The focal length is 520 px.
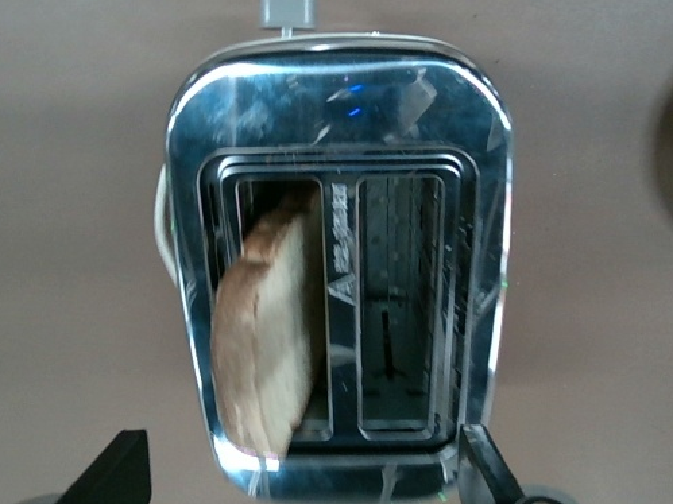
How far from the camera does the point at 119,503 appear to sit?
13.1cm

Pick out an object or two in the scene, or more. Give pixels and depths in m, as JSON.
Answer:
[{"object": "slice", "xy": [267, 338], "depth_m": 0.218}, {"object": "toaster", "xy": [339, 113], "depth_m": 0.208}]

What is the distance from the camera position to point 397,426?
277 mm

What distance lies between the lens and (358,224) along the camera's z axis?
0.230 meters

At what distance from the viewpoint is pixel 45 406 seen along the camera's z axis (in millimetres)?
500

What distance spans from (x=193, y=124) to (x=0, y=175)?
29.0cm

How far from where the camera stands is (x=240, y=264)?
223 millimetres

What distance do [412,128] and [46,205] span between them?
1.119ft

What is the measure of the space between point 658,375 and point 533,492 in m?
0.168

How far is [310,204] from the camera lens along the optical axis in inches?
9.45

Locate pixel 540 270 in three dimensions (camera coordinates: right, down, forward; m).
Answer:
(0.168, 0.015, 0.430)

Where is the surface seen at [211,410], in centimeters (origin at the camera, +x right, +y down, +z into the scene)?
(-6.4, 8.1, 26.9)

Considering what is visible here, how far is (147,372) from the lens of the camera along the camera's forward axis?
0.481 metres

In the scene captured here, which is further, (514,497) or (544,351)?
(544,351)

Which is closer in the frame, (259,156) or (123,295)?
(259,156)

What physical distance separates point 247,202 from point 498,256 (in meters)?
0.114

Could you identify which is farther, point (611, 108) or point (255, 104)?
point (611, 108)

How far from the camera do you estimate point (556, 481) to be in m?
0.514
